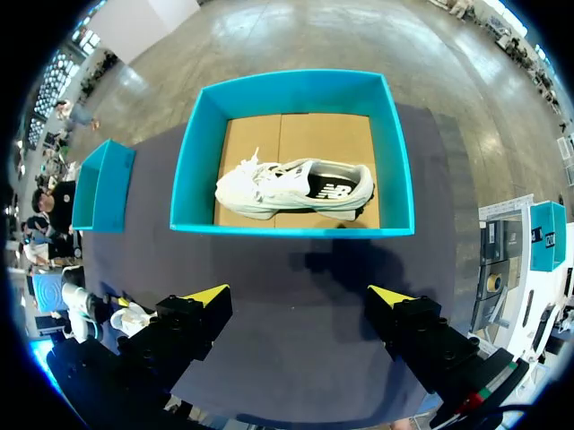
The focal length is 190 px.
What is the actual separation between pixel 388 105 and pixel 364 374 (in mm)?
574

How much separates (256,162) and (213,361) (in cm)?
50.2

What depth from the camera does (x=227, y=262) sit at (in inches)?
15.12

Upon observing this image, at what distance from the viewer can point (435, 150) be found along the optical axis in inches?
14.31

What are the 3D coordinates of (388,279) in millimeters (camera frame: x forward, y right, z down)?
(347, 185, 122)

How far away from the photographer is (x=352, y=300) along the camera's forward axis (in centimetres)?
35.0

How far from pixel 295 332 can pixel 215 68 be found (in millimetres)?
2436

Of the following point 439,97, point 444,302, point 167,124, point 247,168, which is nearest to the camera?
point 247,168

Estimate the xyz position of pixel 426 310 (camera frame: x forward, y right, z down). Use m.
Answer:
(0.069, 0.062, 0.044)

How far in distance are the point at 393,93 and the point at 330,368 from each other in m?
1.82

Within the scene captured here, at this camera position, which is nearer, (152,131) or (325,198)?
(325,198)

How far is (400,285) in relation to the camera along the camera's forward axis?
343mm

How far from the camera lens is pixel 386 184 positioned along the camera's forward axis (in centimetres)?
31.7

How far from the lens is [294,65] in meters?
1.33

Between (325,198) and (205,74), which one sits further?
(205,74)

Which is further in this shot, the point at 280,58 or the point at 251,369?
the point at 280,58

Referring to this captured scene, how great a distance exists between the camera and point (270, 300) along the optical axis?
36.6cm

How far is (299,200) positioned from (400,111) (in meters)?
0.39

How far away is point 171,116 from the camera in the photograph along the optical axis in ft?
4.71

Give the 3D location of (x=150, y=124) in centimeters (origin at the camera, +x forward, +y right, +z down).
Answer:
(148.1, -176.2, -113.7)

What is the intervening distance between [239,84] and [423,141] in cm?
44.4

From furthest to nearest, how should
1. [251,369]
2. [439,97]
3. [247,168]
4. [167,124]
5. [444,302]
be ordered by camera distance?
[167,124] → [439,97] → [251,369] → [444,302] → [247,168]

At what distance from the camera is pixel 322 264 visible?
364 millimetres
